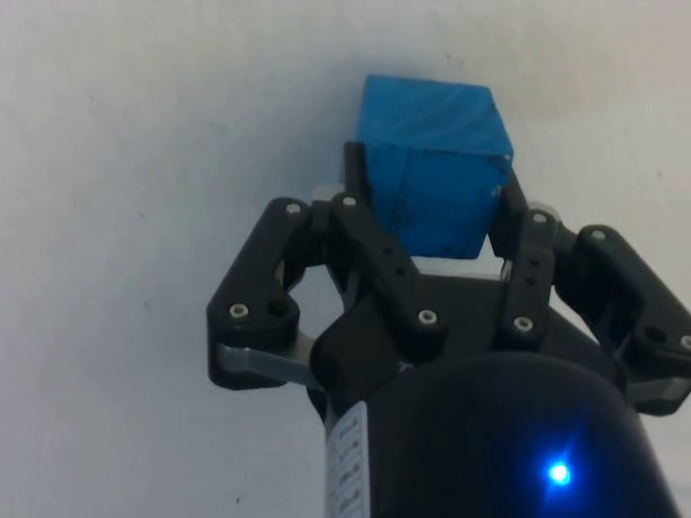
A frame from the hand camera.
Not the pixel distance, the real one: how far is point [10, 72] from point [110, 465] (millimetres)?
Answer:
335 millimetres
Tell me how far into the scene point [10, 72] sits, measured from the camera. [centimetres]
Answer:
29.7 centimetres
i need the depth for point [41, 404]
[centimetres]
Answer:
46.5 centimetres
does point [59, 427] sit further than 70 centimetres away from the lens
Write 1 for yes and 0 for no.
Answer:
0
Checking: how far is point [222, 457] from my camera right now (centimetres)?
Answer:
52.3 centimetres
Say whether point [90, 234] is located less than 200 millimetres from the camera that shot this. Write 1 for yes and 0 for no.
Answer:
0
